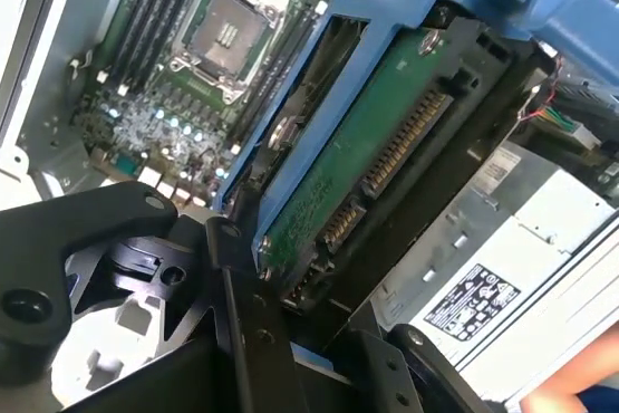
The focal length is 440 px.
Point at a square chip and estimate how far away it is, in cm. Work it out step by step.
Position in the image: (231, 28)
Endpoints: (212, 65), (244, 2)
Size in the image = √((244 − 212)² + (65 − 2)²) = 71 px
Real size ≈ 6.0 cm
Distance = focal length × real size ÷ size in the image = 440 × 6.0 ÷ 71 = 37.2 cm
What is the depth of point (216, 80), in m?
0.416
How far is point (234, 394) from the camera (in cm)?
7.2
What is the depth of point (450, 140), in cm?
9.0
